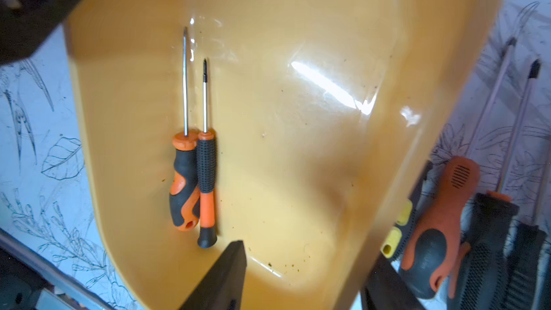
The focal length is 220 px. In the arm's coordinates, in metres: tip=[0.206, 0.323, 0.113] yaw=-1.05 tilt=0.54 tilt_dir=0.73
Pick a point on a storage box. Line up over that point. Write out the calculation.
Storage box: at (297, 35)
Where the gripper would land: (316, 197)
Gap right in the picture ≈ -0.006 m
Gap up in the picture ≈ 0.102 m
Picture right, in the arm's axes = (cos(yaw), sin(yaw)) = (cos(-1.05), sin(-1.05)) = (0.498, -0.867)
Picture up, in the arm's axes = (-sin(yaw), cos(yaw)) = (0.867, 0.498)
Move = gap right × picture right + gap up × picture up = -0.006 × (0.498, -0.867) + 0.102 × (0.867, 0.498) = (0.085, 0.056) m
Goal = tip + move = (0.206, 0.323) + (0.085, 0.056) = (0.291, 0.379) m
Distance to move = √(0.085² + 0.056²) = 0.102 m
Lined up before the move (within 0.02 m)? 0.102 ≥ 0.02, so no
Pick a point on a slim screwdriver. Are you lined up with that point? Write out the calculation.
Slim screwdriver: at (206, 174)
Where the gripper would land: (316, 197)
Gap right in the picture ≈ -0.082 m
Gap up in the picture ≈ 0.023 m
Picture right, in the arm's axes = (cos(yaw), sin(yaw)) = (cos(-1.05), sin(-1.05)) = (0.498, -0.867)
Picture up, in the arm's axes = (-sin(yaw), cos(yaw)) = (0.867, 0.498)
Move = gap right × picture right + gap up × picture up = -0.082 × (0.498, -0.867) + 0.023 × (0.867, 0.498) = (-0.021, 0.083) m
Goal = tip + move = (0.206, 0.323) + (-0.021, 0.083) = (0.185, 0.406) m
Distance to move = √((-0.021)² + 0.083²) = 0.086 m
Lined up (within 0.02 m)? 0.086 ≥ 0.02, so no
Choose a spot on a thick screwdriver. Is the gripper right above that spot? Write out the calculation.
Thick screwdriver: at (184, 181)
Where the gripper would land: (316, 197)
Gap right in the picture ≈ -0.097 m
Gap up in the picture ≈ 0.018 m
Picture right, in the arm's axes = (cos(yaw), sin(yaw)) = (cos(-1.05), sin(-1.05)) = (0.498, -0.867)
Picture up, in the arm's axes = (-sin(yaw), cos(yaw)) = (0.867, 0.498)
Move = gap right × picture right + gap up × picture up = -0.097 × (0.498, -0.867) + 0.018 × (0.867, 0.498) = (-0.033, 0.093) m
Goal = tip + move = (0.206, 0.323) + (-0.033, 0.093) = (0.173, 0.416) m
Distance to move = √((-0.033)² + 0.093²) = 0.099 m
Lined up (within 0.02 m)? 0.099 ≥ 0.02, so no
